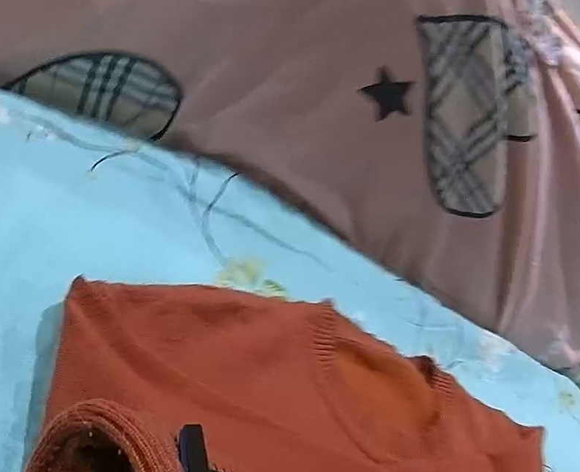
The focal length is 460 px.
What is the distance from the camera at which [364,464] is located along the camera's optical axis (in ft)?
0.828

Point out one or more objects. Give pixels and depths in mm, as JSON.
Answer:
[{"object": "orange knit sweater", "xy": [285, 392], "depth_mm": 255}]

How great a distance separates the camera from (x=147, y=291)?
0.234m

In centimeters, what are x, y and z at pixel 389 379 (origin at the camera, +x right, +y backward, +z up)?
(7.9, -33.0, -10.4)

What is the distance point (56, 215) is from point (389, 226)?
0.305 meters

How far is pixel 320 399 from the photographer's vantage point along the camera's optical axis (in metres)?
0.269

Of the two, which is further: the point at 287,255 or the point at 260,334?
the point at 287,255

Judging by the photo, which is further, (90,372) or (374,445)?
(374,445)

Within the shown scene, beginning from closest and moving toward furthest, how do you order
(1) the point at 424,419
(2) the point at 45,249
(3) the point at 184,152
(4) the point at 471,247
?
1. (2) the point at 45,249
2. (1) the point at 424,419
3. (3) the point at 184,152
4. (4) the point at 471,247

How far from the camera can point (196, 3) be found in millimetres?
304

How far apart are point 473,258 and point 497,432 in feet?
0.599

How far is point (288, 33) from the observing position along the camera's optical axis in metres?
0.328

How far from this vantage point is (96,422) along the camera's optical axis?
93 millimetres

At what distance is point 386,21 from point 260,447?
1.040 ft

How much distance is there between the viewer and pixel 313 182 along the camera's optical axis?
0.400 m

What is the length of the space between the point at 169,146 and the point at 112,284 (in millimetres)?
172

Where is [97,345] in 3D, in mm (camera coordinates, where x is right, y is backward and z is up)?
(-87, -190, -49)

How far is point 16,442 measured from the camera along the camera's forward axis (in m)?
0.139
